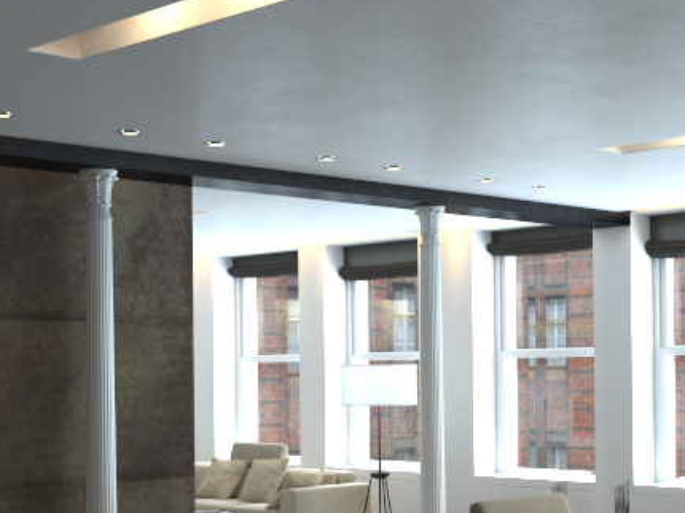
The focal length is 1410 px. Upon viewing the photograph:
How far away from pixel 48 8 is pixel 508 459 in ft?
29.5

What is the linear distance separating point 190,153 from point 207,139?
1.80 feet

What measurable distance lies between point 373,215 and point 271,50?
6272mm

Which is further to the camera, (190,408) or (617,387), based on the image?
(617,387)

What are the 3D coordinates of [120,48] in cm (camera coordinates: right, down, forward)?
(-90, -84, 585)

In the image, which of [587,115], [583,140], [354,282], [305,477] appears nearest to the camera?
[587,115]

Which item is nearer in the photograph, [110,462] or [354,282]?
[110,462]

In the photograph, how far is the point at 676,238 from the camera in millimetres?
12080

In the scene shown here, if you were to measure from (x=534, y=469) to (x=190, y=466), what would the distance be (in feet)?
15.7

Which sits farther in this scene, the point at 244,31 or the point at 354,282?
the point at 354,282

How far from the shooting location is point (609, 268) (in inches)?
481

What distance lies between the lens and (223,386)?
636 inches

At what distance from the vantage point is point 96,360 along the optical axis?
27.7 ft

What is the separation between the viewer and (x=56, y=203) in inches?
340

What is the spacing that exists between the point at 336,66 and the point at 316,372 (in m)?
8.88

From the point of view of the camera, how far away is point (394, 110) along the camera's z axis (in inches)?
286

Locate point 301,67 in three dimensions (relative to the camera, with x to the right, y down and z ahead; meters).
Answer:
(-0.18, -0.82, 6.23)

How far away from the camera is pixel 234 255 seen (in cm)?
1611

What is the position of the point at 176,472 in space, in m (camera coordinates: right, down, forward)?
(-1.08, 1.40, 9.11)

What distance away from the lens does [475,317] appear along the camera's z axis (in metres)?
13.4

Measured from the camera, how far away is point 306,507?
12.9m

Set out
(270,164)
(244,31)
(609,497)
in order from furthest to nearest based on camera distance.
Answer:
(609,497)
(270,164)
(244,31)

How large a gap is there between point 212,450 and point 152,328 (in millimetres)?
7188
